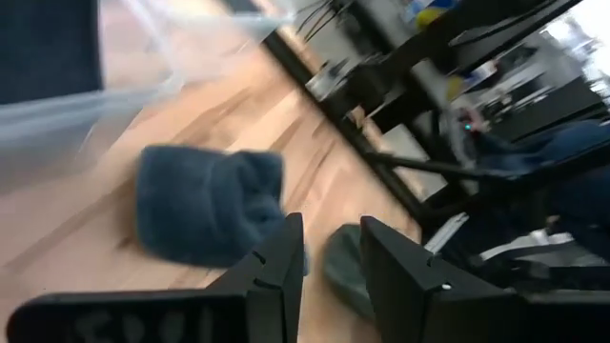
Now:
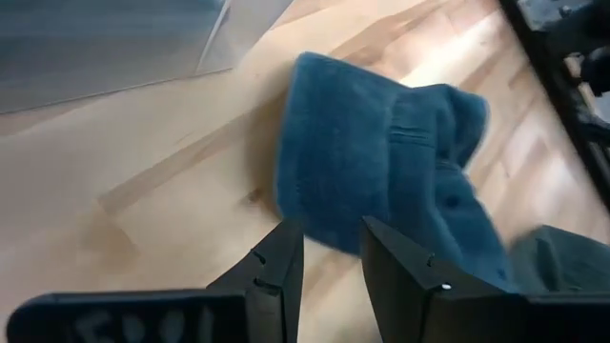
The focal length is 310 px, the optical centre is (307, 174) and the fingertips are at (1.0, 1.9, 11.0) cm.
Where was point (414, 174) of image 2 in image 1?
[228, 207]
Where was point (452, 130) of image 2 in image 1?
[255, 176]
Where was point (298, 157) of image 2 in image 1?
[150, 212]
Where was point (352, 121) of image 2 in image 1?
[182, 184]
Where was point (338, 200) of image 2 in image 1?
[181, 231]
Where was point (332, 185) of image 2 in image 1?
[175, 223]
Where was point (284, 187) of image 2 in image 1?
[144, 231]
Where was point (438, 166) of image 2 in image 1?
[249, 198]
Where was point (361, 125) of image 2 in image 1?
[188, 186]
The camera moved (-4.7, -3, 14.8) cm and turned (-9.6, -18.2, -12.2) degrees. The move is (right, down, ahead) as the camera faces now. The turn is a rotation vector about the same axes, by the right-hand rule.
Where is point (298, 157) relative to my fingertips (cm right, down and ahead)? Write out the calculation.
Match in image 1: (150, 212)
Lens distortion: small, but the parallax is too slight for a reliable depth
Depth: about 18.6 cm
Right of the camera = (x - centre x) * depth / focal length = (298 - 307) * 18.6 / 310 = -0.5 cm
Down from the camera = (y - centre y) * depth / focal length = (157 - 174) * 18.6 / 310 = -1.0 cm
From the fingertips = (right, down, depth) - fingertips = (-0.5, -1.0, 18.6) - (1.0, 1.9, 11.0) = (-1.5, -2.9, 7.6) cm
Between the fingers? no
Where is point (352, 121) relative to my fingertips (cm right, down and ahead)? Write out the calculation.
Match in image 1: (182, 184)
Lens distortion: small
Without the rotation = (182, 184) rotated by (9.6, 18.2, 12.2) degrees = (291, 118)
Disparity in x = 291 - 352 = -61 px
Pixels from centre = 291 - 307 = -16 px
Depth = (focal length * move right - pixels from centre * move ahead) / disparity = (310 * (-4.7) - (-16) * 14.8) / (-61) = (-1457 - (-236.8)) / (-61) = -1220.2 / (-61) = 20.0 cm
Right of the camera = (x - centre x) * depth / focal length = (352 - 307) * 20.0 / 310 = 2.9 cm
Down from the camera = (y - centre y) * depth / focal length = (121 - 174) * 20.0 / 310 = -3.4 cm
From the fingertips = (right, down, depth) - fingertips = (2.9, -3.4, 20.0) - (1.0, 1.9, 11.0) = (1.9, -5.3, 9.0) cm
Between the fingers? no
